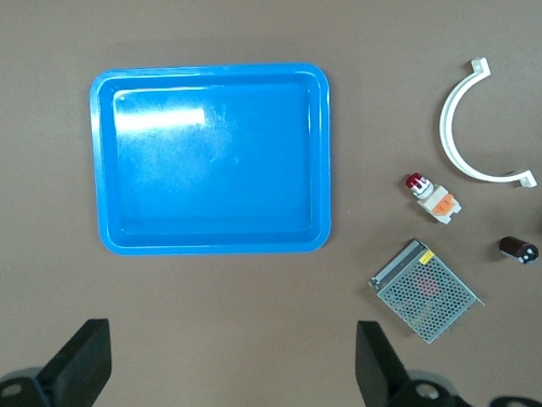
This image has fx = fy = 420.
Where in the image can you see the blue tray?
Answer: (103, 161)
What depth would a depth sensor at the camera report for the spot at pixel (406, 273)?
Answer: 0.602 meters
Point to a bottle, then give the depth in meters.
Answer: can't see any bottle
